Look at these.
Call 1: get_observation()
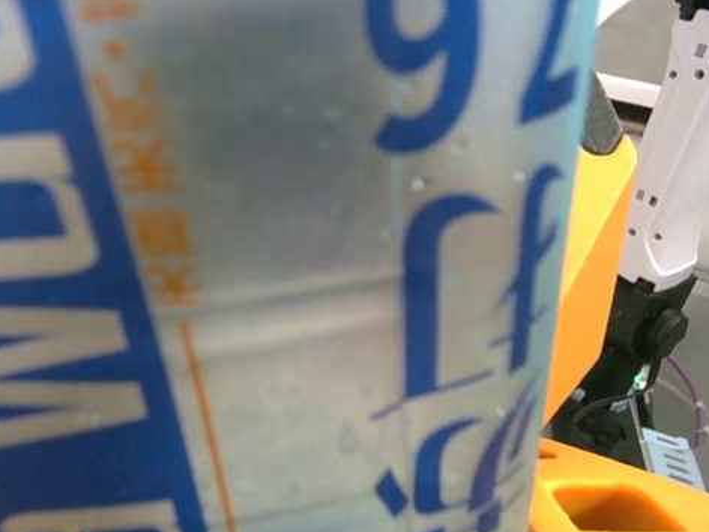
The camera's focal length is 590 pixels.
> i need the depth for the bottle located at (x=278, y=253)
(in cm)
Maybe 4.3 centimeters.
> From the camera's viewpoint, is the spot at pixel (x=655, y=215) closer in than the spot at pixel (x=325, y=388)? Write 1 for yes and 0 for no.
0
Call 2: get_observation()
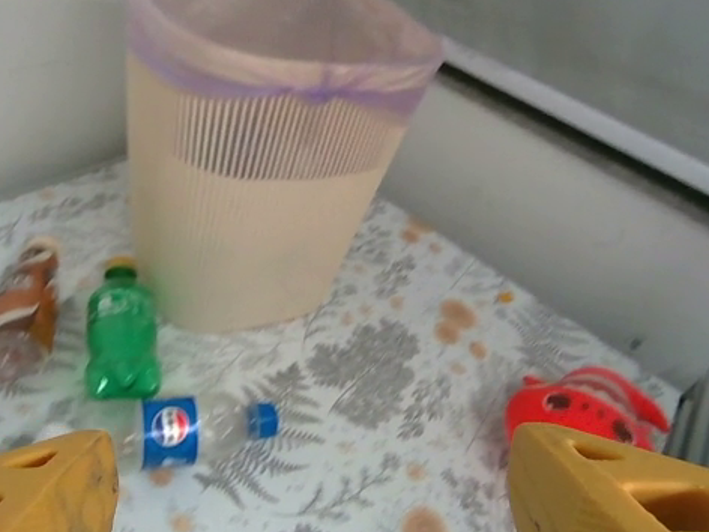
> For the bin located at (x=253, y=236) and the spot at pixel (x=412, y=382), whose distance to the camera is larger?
The spot at pixel (x=412, y=382) is the more distant one.
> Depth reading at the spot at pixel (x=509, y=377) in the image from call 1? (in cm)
5.4 centimeters, roughly.
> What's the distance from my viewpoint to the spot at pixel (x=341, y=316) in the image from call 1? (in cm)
The camera is 4.6 centimeters from the spot at pixel (x=341, y=316) in the image from call 1.
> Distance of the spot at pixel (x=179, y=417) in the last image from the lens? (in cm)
Roughly 44.5 centimeters.
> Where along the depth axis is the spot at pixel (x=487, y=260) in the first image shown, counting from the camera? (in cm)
Roughly 4.8 centimeters from the viewpoint.
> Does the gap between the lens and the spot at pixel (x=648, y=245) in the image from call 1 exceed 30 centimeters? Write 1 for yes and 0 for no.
1
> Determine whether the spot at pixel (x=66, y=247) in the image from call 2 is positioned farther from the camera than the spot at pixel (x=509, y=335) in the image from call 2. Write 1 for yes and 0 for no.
0
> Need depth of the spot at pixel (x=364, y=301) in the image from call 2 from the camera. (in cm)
I'd estimate 69.4 centimeters.
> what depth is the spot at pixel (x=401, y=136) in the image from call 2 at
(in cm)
The depth is 51.9 centimeters.
